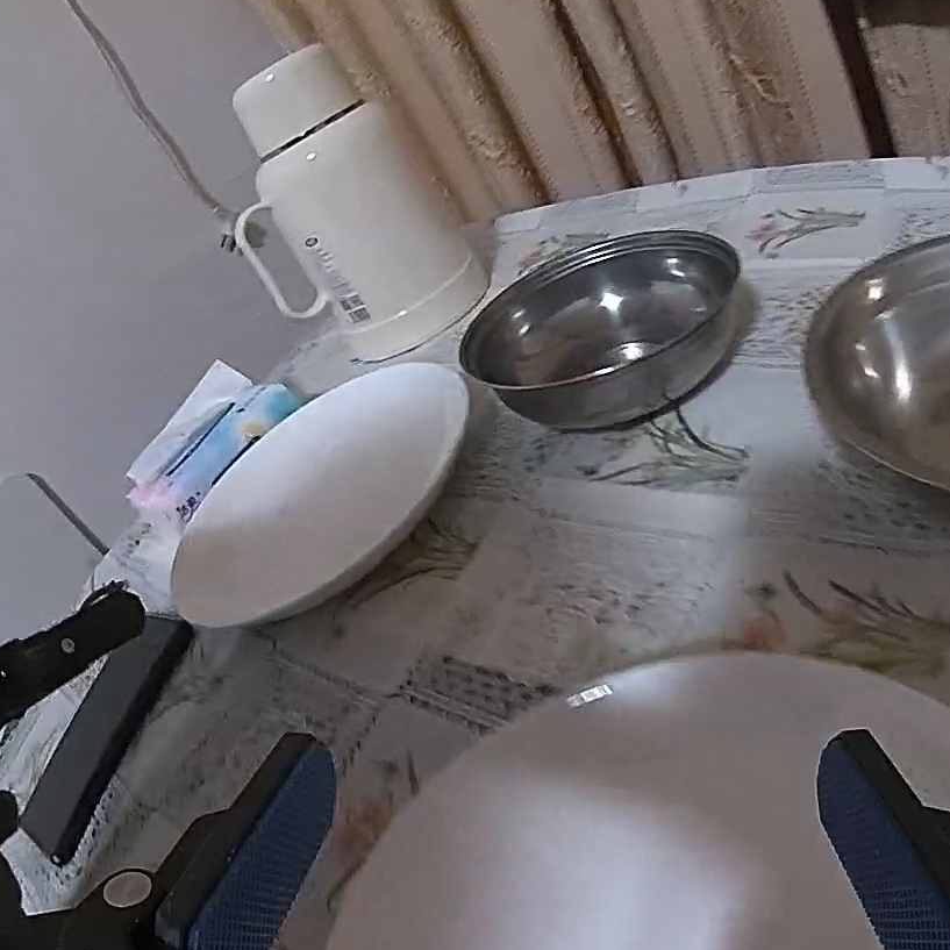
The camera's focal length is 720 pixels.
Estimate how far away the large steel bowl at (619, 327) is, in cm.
35.1
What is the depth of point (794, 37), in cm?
61.0
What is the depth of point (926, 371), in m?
0.259
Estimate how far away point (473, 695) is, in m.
0.261
